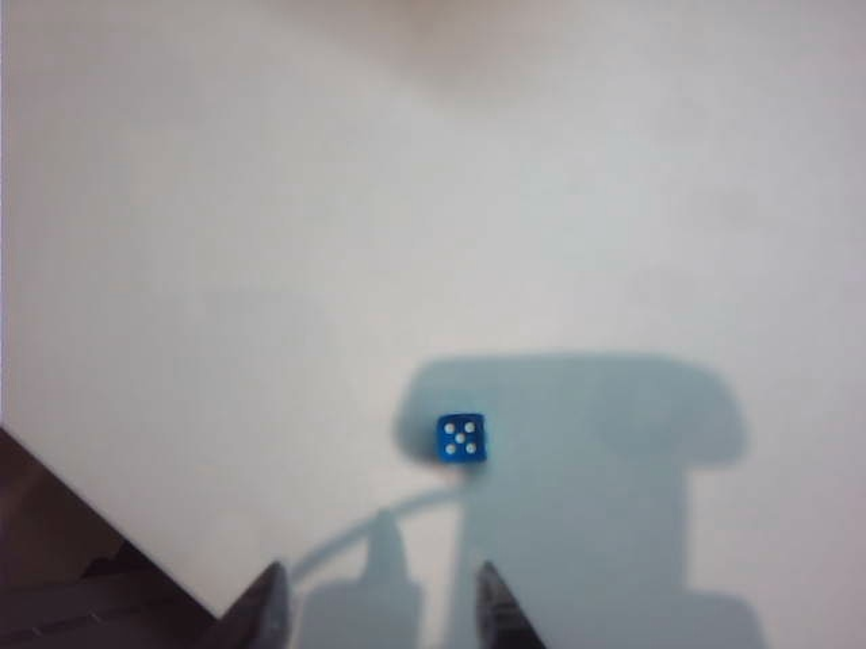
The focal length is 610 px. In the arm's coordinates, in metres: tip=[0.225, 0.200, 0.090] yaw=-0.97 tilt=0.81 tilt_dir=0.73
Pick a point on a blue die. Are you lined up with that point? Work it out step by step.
Blue die: pixel (462, 442)
Going straight down, the gripper lands at: (438, 530)
Error right in the image ≈ 0.007 m
Error up in the image ≈ 0.021 m
Image right, in the arm's axes = (cos(yaw), sin(yaw)) = (cos(-0.97), sin(-0.97)) = (0.565, -0.825)
Image up, in the arm's axes = (-sin(yaw), cos(yaw)) = (0.825, 0.565)
Move = error right × image right + error up × image up = 0.007 × (0.565, -0.825) + 0.021 × (0.825, 0.565) = (0.021, 0.006) m
Target = tip + move = (0.225, 0.200) + (0.021, 0.006) = (0.246, 0.206) m
Distance to move = √(0.021² + 0.006²) = 0.022 m
Lined up (within 0.02 m)? 0.022 ≥ 0.02, so no
